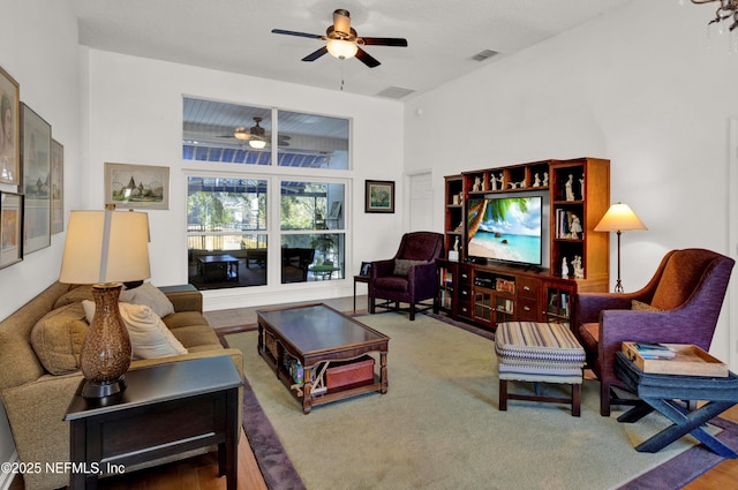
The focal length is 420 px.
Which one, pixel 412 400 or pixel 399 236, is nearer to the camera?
pixel 412 400

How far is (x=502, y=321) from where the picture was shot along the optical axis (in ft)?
15.2

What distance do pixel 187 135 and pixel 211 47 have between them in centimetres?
125

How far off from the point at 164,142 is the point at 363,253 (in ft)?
10.9

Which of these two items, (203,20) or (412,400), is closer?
(412,400)

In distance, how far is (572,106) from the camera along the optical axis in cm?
438

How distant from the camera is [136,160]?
17.0 ft

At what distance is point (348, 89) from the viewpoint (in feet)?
21.0

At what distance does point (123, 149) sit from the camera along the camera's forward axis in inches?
201

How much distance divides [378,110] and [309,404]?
535 centimetres

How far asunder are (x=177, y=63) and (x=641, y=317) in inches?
227

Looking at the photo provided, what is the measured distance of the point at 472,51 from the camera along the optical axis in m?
4.93

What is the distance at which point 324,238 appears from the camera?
669 centimetres

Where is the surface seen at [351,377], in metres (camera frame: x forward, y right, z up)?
(2.94, -0.13, -0.94)

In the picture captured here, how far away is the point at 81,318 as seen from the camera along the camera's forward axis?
2.14m

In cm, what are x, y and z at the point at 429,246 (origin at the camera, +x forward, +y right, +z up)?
(563, 82, -2)

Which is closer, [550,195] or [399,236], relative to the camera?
[550,195]

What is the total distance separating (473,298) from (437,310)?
2.26 feet

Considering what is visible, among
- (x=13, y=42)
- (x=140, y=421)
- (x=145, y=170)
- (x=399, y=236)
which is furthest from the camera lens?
(x=399, y=236)

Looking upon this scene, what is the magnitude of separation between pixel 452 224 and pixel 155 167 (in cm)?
398

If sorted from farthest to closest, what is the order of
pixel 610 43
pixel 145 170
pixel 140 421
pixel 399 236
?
pixel 399 236
pixel 145 170
pixel 610 43
pixel 140 421

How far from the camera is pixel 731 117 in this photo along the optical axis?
313 centimetres

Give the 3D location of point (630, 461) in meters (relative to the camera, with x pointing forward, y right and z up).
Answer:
(2.19, 1.38, -1.14)
